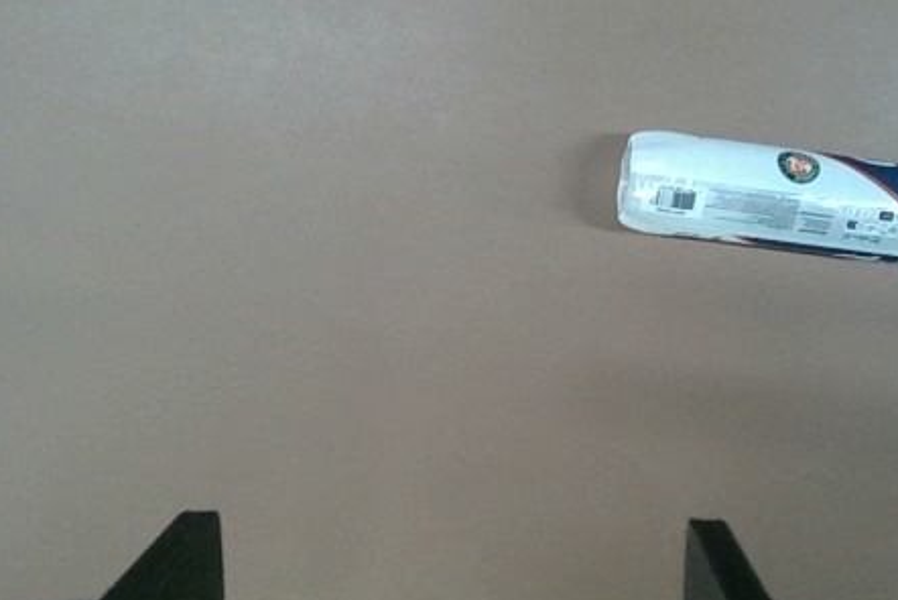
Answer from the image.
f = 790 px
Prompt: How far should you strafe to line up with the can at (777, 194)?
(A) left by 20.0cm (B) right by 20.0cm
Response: B

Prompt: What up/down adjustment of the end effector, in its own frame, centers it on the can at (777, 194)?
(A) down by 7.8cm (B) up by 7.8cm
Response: B

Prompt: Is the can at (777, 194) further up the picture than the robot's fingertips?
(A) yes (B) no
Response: A

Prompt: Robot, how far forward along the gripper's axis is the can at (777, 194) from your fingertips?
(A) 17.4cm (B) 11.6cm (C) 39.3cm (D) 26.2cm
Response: C

